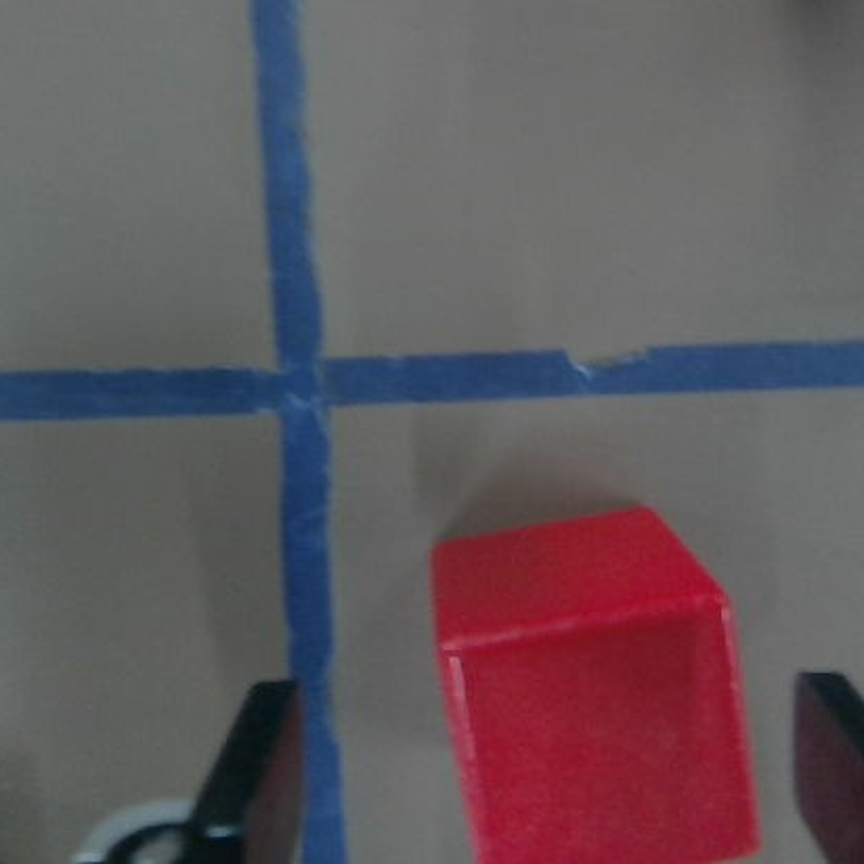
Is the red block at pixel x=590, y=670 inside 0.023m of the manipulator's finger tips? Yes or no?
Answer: Yes
